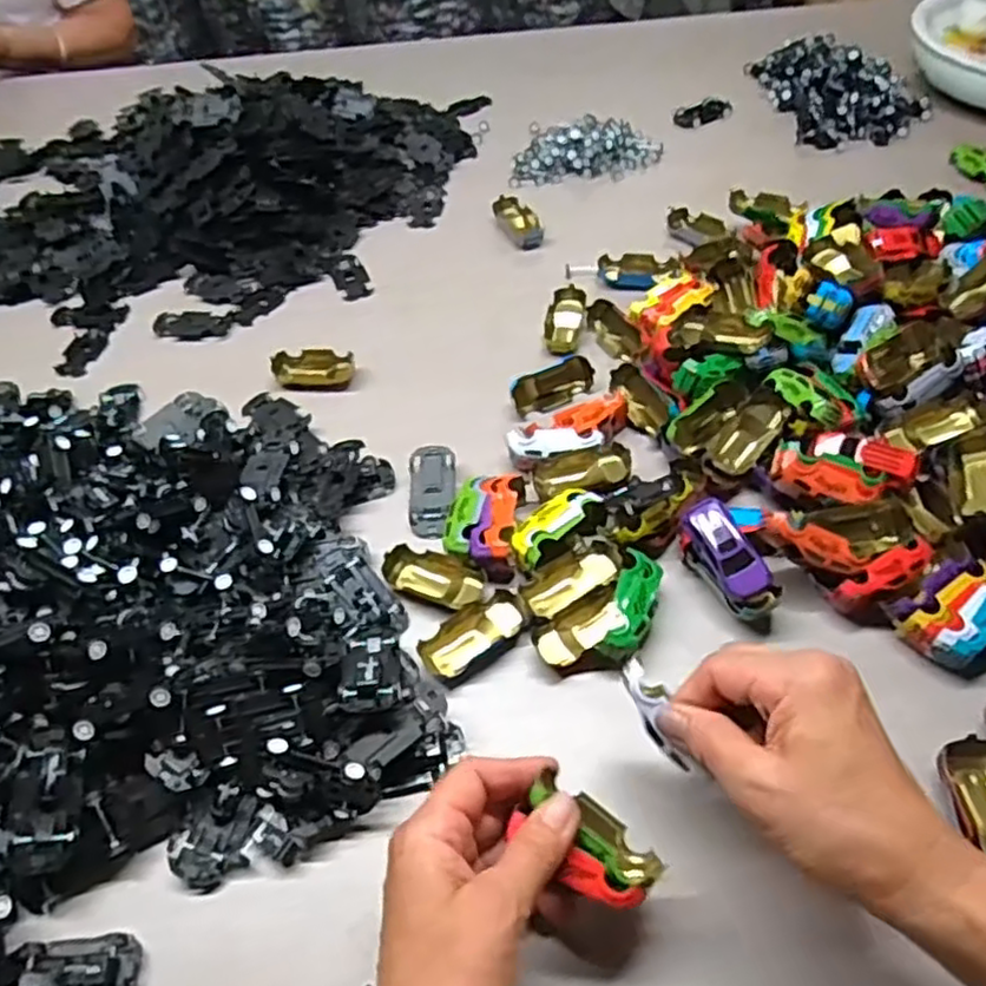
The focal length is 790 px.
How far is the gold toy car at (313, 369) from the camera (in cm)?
61.0
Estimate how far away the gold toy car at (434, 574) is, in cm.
47.6
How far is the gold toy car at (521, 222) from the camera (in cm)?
71.4
